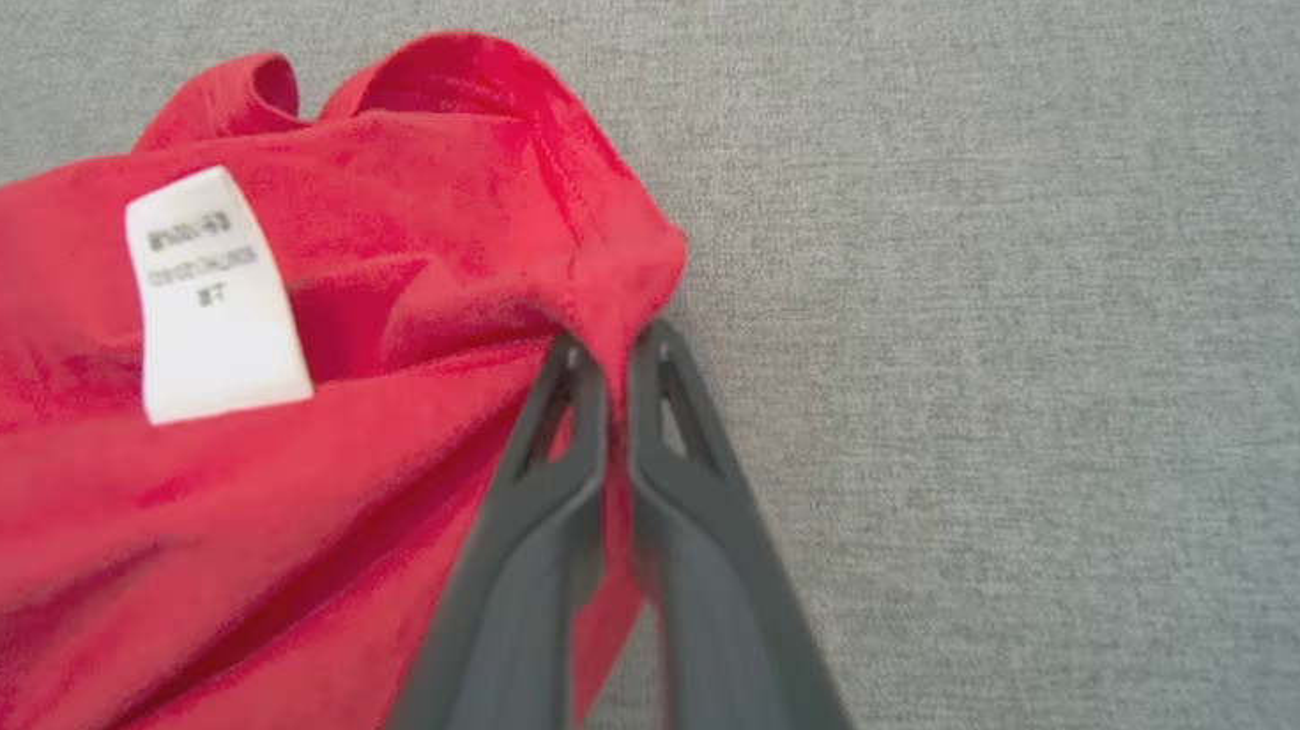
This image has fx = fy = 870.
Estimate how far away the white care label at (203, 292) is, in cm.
14.8
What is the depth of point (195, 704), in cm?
13.6
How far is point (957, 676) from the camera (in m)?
0.147
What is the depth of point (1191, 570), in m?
0.149
